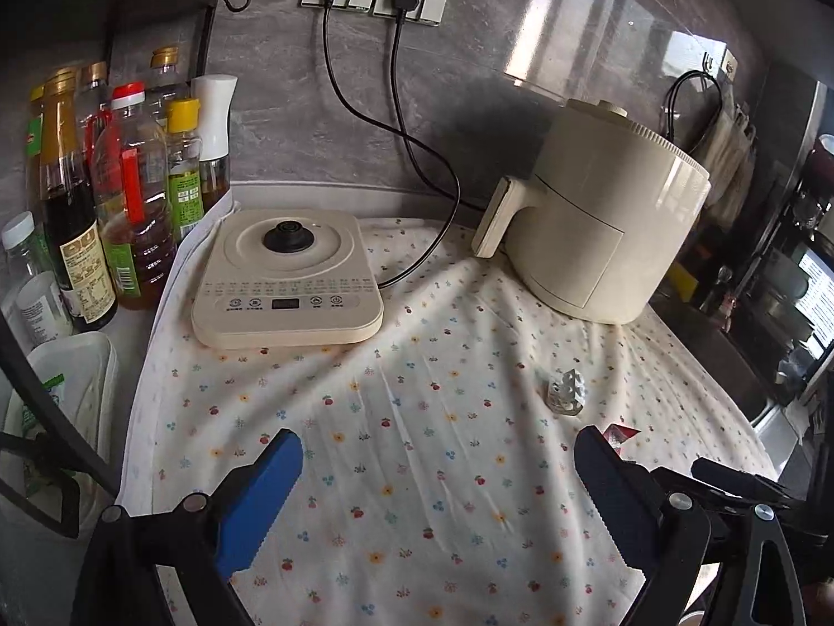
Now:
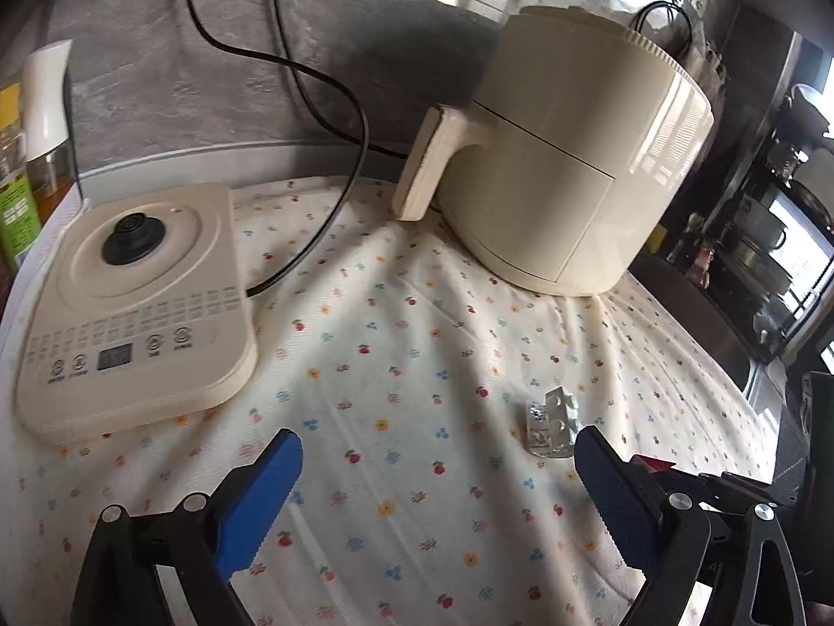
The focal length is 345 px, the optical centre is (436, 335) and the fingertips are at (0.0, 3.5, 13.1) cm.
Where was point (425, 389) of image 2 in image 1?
[483, 360]
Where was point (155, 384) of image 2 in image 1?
[318, 322]
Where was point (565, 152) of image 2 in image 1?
[590, 215]
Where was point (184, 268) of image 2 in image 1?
[333, 262]
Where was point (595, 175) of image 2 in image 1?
[611, 231]
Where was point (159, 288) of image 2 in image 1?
[316, 271]
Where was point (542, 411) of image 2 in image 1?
[560, 386]
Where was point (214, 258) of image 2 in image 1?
[354, 260]
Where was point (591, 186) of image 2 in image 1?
[608, 239]
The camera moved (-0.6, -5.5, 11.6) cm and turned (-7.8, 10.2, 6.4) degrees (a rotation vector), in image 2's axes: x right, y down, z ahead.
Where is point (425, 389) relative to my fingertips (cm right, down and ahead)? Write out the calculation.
In image 1: (483, 360)
Lens distortion: small
With the camera's turn undone = (483, 360) rotated by (7.8, -10.2, -6.4) degrees = (421, 311)
Disparity in y = 311 − 389 = -78 px
Pixels from centre = 311 − 335 = -24 px
Depth = (focal length × move down − pixels from centre × move ahead) ÷ disparity = (345 × (-5.5) − (-24) × 11.6) ÷ (-78) = (-1897.5 − (-278.4)) ÷ (-78) = -1619.1 ÷ (-78) = 20.8 cm
Right of the camera = (x − centre x) × depth ÷ focal length = (425 − 436) × 20.8 ÷ 345 = -0.7 cm
Down from the camera = (y − centre y) × depth ÷ focal length = (389 − 335) × 20.8 ÷ 345 = 3.3 cm
Offset = (right, down, depth) − fingertips = (-0.7, 3.3, 20.8) − (0.0, 3.5, 13.1) = (-0.7, -0.2, 7.7) cm
If I closed now, would that point be between the fingertips? no
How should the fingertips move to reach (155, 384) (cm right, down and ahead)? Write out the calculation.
In image 1: (318, 322)
Lens distortion: too large to triangulate
Estimated depth ≈ 12.4 cm
Right of the camera ≈ -13.6 cm
Down from the camera ≈ 2.4 cm
Offset = (right, down, depth) − fingertips = (-13.6, 2.4, 12.4) − (0.0, 3.5, 13.1) = (-13.6, -1.1, -0.7) cm
If I closed now, would that point be between the fingertips? no
